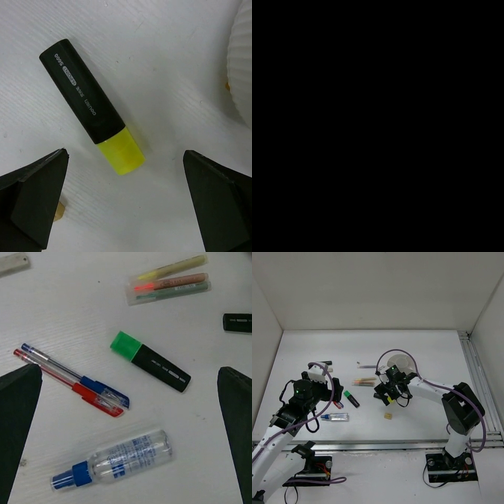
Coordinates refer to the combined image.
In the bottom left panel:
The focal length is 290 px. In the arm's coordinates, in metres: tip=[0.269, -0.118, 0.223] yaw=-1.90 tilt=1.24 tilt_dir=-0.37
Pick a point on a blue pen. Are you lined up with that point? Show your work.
Blue pen: pixel (98, 387)
Spot straight below the gripper: (114, 414)
Offset right in the image ≈ -0.020 m
Offset up in the image ≈ 0.029 m
Image right, in the arm's axes = (cos(yaw), sin(yaw)) = (cos(-1.90), sin(-1.90)) = (-0.323, -0.946)
Image up, in the arm's axes = (-sin(yaw), cos(yaw)) = (0.946, -0.323)
Move = offset right × image right + offset up × image up = -0.020 × (-0.323, -0.946) + 0.029 × (0.946, -0.323) = (0.034, 0.010) m
New position = tip + move = (0.269, -0.118) + (0.034, 0.010) = (0.303, -0.108) m
Length of the move = √(0.034² + 0.010²) = 0.035 m
Lined up (within 0.02 m)? 0.035 ≥ 0.02, so no
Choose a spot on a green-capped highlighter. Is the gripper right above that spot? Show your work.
Green-capped highlighter: pixel (150, 363)
Spot straight below the gripper: (114, 414)
Offset right in the image ≈ 0.041 m
Offset up in the image ≈ 0.059 m
Image right, in the arm's axes = (cos(yaw), sin(yaw)) = (cos(-1.90), sin(-1.90)) = (-0.323, -0.946)
Image up, in the arm's axes = (-sin(yaw), cos(yaw)) = (0.946, -0.323)
Move = offset right × image right + offset up × image up = 0.041 × (-0.323, -0.946) + 0.059 × (0.946, -0.323) = (0.043, -0.058) m
New position = tip + move = (0.269, -0.118) + (0.043, -0.058) = (0.312, -0.176) m
Length of the move = √(0.043² + (-0.058)²) = 0.072 m
Lined up (within 0.02 m)? 0.072 ≥ 0.02, so no
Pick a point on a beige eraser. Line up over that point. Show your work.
Beige eraser: pixel (7, 265)
Spot straight below the gripper: (114, 414)
Offset right in the image ≈ -0.145 m
Offset up in the image ≈ 0.184 m
Image right, in the arm's axes = (cos(yaw), sin(yaw)) = (cos(-1.90), sin(-1.90)) = (-0.323, -0.946)
Image up, in the arm's axes = (-sin(yaw), cos(yaw)) = (0.946, -0.323)
Move = offset right × image right + offset up × image up = -0.145 × (-0.323, -0.946) + 0.184 × (0.946, -0.323) = (0.221, 0.078) m
New position = tip + move = (0.269, -0.118) + (0.221, 0.078) = (0.490, -0.040) m
Length of the move = √(0.221² + 0.078²) = 0.234 m
Lined up already (within 0.02 m)? 0.234 ≥ 0.02, so no
